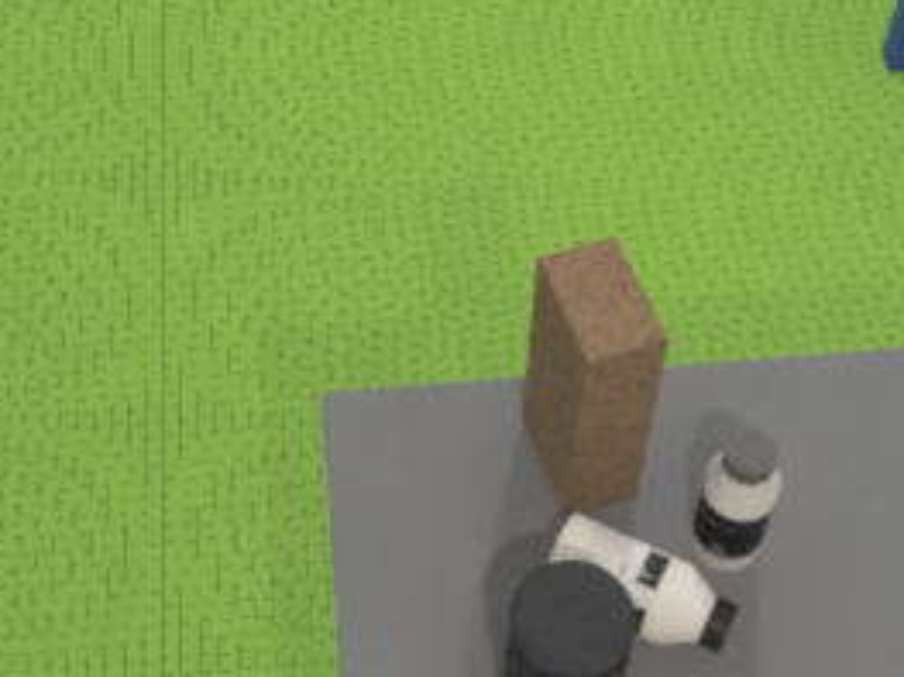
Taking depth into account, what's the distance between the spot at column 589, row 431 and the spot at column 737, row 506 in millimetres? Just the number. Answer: 95
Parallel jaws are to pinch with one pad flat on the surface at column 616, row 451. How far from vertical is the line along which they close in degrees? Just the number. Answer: 90
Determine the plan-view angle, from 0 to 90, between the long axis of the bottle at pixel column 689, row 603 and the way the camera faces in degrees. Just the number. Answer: 64
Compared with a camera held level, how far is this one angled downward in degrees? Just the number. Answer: 55
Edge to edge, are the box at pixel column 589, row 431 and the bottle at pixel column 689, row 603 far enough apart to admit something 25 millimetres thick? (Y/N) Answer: N.
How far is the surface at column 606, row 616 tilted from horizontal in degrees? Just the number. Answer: 0
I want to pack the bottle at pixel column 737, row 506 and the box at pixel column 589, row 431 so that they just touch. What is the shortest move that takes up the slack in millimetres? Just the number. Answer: 38
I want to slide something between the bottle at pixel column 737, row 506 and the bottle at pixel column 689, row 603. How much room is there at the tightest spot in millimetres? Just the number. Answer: 22
